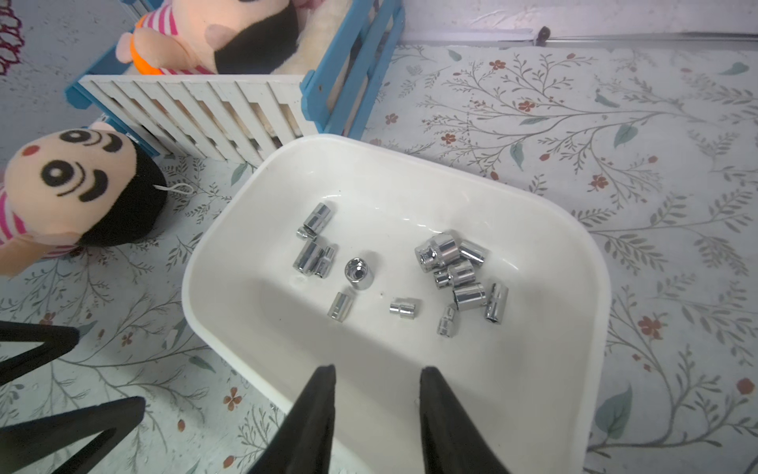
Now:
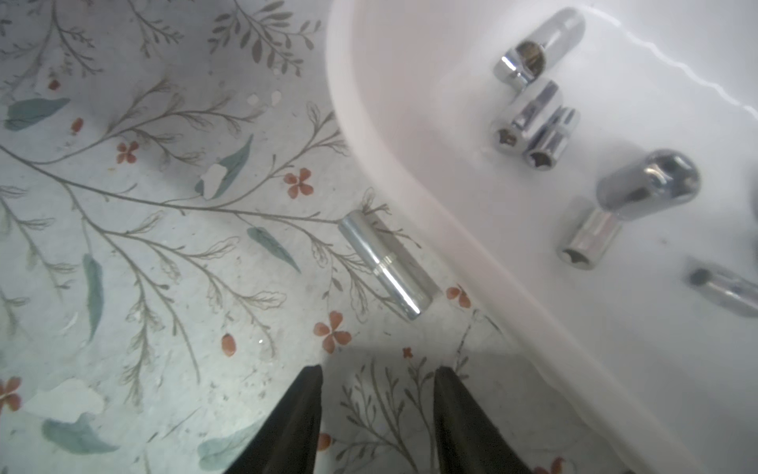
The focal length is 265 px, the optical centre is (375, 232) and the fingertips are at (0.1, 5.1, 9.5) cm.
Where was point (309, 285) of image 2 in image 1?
[220, 378]
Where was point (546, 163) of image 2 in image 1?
[322, 276]
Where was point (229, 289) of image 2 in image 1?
[180, 394]
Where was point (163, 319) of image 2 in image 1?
[147, 424]
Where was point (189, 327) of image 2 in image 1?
[161, 423]
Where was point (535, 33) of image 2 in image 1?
[306, 220]
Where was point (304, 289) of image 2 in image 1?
[218, 381]
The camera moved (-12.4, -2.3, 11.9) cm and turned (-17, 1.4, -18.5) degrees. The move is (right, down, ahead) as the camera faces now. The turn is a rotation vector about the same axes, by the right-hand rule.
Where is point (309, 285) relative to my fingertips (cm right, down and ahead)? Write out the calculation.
In image 1: (220, 378)
Lens distortion: small
Corrected for the turn = (220, 378) rotated by (17, -1.4, 18.5) degrees = (200, 239)
Parallax in x = 200 - 309 = -109 px
Pixels from centre = 200 - 375 = -175 px
Depth = (focal length × move right - pixels from centre × move ahead) / parallax = (265 × (-12.4) - (-175) × 11.9) / (-109) = (-3286 - (-2082.5)) / (-109) = -1203.5 / (-109) = 11.0 cm
Right of the camera = (x - centre x) × depth / focal length = (309 - 375) × 11.0 / 265 = -2.7 cm
Down from the camera = (y - centre y) × depth / focal length = (285 - 232) × 11.0 / 265 = 2.2 cm
From the fingertips = (right, down, depth) - fingertips = (-2.7, 2.2, 11.0) - (0.1, 5.1, 9.5) = (-2.8, -2.9, 1.5) cm
Between the fingers? no
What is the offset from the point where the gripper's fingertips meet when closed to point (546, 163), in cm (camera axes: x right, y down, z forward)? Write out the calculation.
In image 1: (322, 276)
Lens distortion: small
Corrected for the turn = (322, 276) rotated by (17, -1.4, 18.5) degrees = (316, 178)
Parallax in x = 316 - 546 = -230 px
Pixels from centre = 316 - 375 = -59 px
Depth = (focal length × move right - pixels from centre × move ahead) / parallax = (265 × (-12.4) - (-59) × 11.9) / (-230) = (-3286 - (-702.1)) / (-230) = -2583.9 / (-230) = 11.2 cm
Right of the camera ≈ 7.2 cm
Down from the camera ≈ -2.7 cm
From the fingertips = (right, down, depth) - fingertips = (7.2, -2.7, 11.2) - (0.1, 5.1, 9.5) = (7.1, -7.8, 1.7) cm
Between the fingers? no
